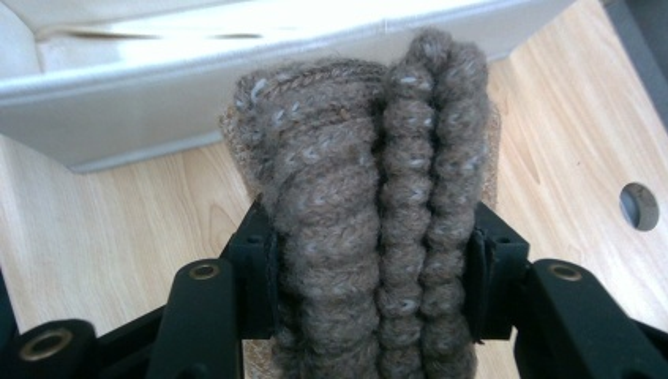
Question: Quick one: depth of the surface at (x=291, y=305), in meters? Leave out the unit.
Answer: 0.080

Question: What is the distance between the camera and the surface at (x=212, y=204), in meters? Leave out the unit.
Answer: 0.246

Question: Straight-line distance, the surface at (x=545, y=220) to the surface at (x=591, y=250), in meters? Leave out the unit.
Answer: 0.055

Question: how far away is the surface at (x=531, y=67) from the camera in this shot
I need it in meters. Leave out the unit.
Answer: 0.342

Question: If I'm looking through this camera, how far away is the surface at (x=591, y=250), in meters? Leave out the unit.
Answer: 0.317

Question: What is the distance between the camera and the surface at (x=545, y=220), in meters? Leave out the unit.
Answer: 0.311

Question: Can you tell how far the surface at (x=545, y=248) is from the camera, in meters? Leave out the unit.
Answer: 0.305

